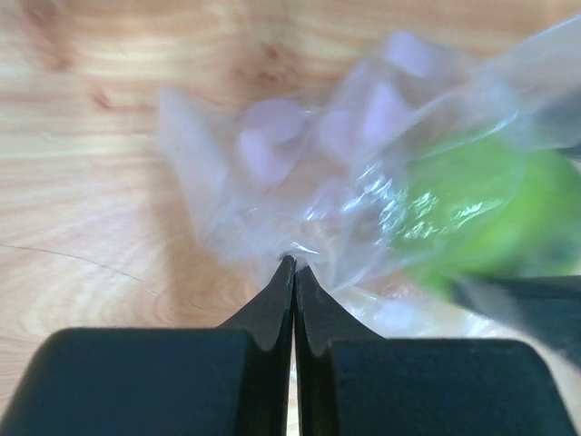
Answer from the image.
Query: Taking depth into account, what's the distance between the spot at pixel (87, 148) and the zip-top bag near (272, 163)? A rough figure will do. Tell me briefly.
Result: They're about 3 inches apart.
Query: What distance separates the zip-top bag near (272, 163) from the camera? A rough figure will do. Tell me briefly.
Result: It's about 7 inches away.
Query: Find the depth of the spot at pixel (523, 248). A rough figure will do. Tell me briefly.
Result: That's 6 inches.
Query: Next: the spot at pixel (385, 155) or the spot at pixel (55, 89), which is closer to the camera? Tell me briefly.
Result: The spot at pixel (55, 89).
